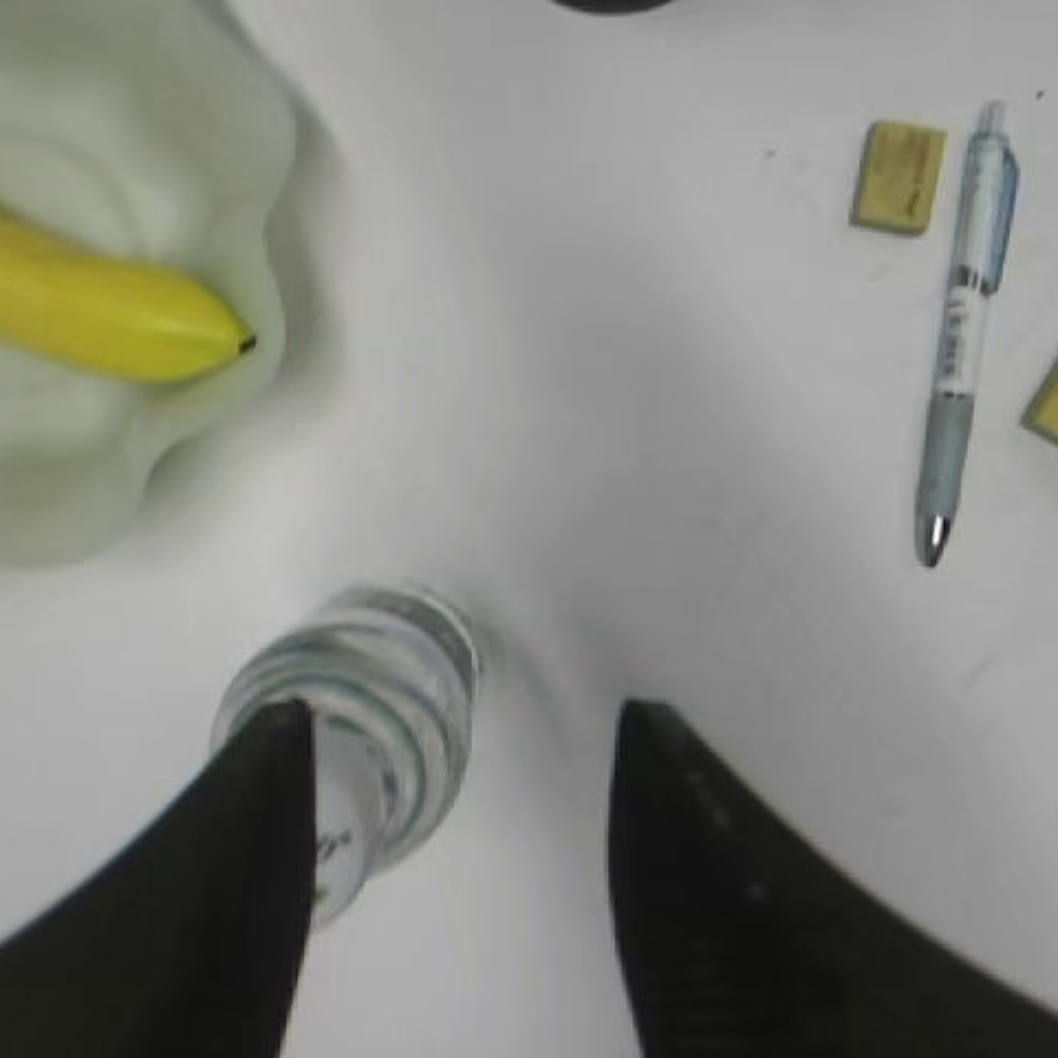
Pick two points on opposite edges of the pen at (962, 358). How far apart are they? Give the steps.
Physical size ≈ 14.4 cm
Endpoints: (932, 564), (1000, 104)
Size in pixels = √((1000 − 932)² + (564 − 104)²) = 465 px
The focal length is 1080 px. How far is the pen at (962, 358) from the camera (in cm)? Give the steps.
Distance from the camera = focal length × physical size ÷ size in pixels = 1080 × 14.4 ÷ 465 = 33.4 cm
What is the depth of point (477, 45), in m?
0.347
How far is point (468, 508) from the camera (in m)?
0.348
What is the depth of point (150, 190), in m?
0.349
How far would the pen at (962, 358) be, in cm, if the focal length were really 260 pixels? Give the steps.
Distance from the camera = focal length × physical size ÷ size in pixels = 260 × 14.4 ÷ 465 = 8.1 cm
